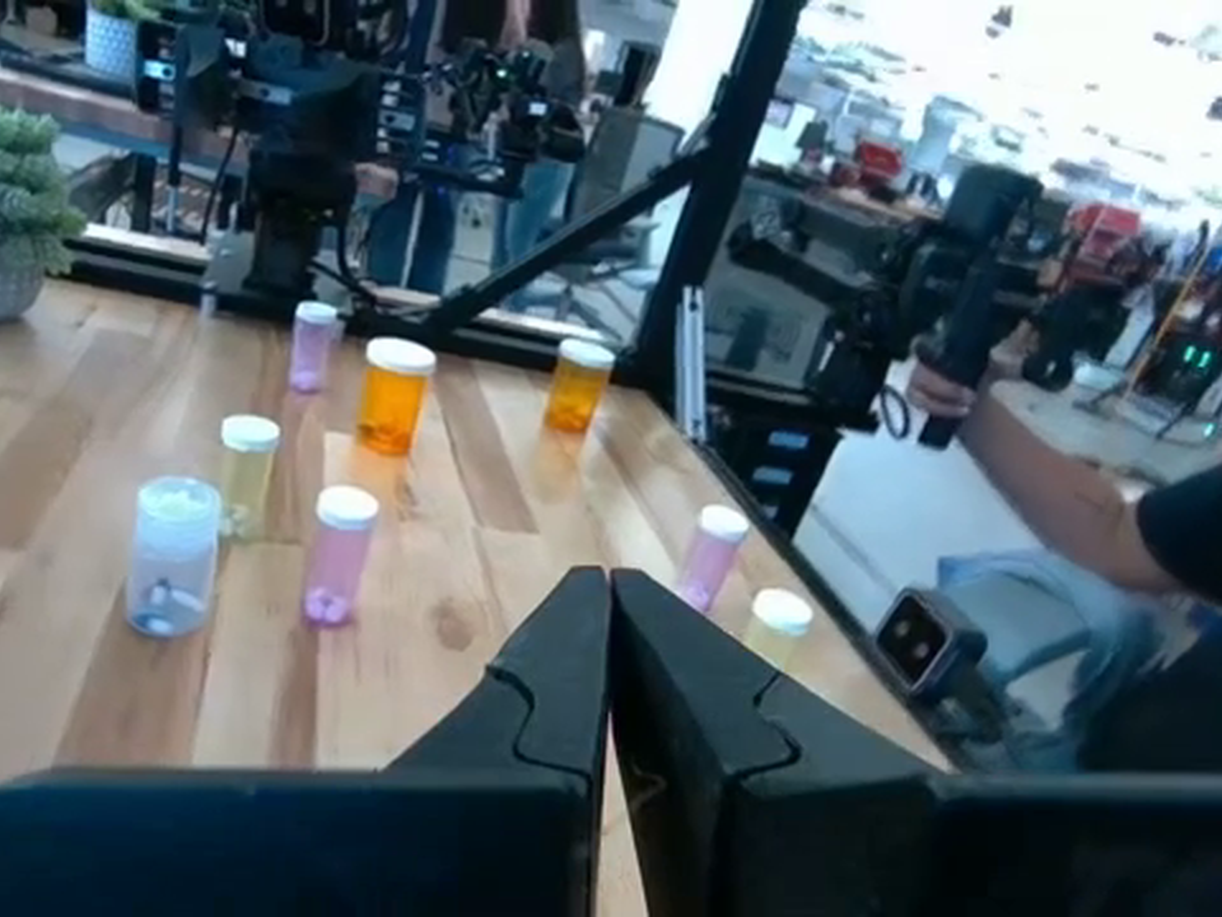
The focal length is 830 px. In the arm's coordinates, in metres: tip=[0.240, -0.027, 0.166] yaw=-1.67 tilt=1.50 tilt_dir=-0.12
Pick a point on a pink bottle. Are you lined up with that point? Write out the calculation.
Pink bottle: at (344, 508)
Where the gripper would land if lowered straight down: below the picture
Offset right in the picture ~ -0.067 m
Offset up in the picture ~ 0.238 m
Picture right, in the arm's axes = (cos(yaw), sin(yaw)) = (cos(-1.67), sin(-1.67)) = (-0.099, -0.995)
Picture up, in the arm's axes = (-sin(yaw), cos(yaw)) = (0.995, -0.099)
Move = offset right * picture right + offset up * picture up = -0.067 * (-0.099, -0.995) + 0.238 * (0.995, -0.099) = (0.243, 0.043) m
Goal = tip + move = (0.240, -0.027) + (0.243, 0.043) = (0.483, 0.016) m
Length of the move = sqrt(0.243**2 + 0.043**2) = 0.247 m
Lined up (within 0.02 m)? 0.247 >= 0.02, so no
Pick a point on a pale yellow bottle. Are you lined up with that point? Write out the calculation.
Pale yellow bottle: at (248, 431)
Where the gripper would land if lowered straight down: below the picture
Offset right in the picture ~ -0.129 m
Offset up in the picture ~ 0.300 m
Picture right, in the arm's axes = (cos(yaw), sin(yaw)) = (cos(-1.67), sin(-1.67)) = (-0.099, -0.995)
Picture up, in the arm's axes = (-sin(yaw), cos(yaw)) = (0.995, -0.099)
Move = offset right * picture right + offset up * picture up = -0.129 * (-0.099, -0.995) + 0.300 * (0.995, -0.099) = (0.311, 0.099) m
Goal = tip + move = (0.240, -0.027) + (0.311, 0.099) = (0.551, 0.072) m
Length of the move = sqrt(0.311**2 + 0.099**2) = 0.326 m
Lined up (within 0.02 m)? 0.326 >= 0.02, so no
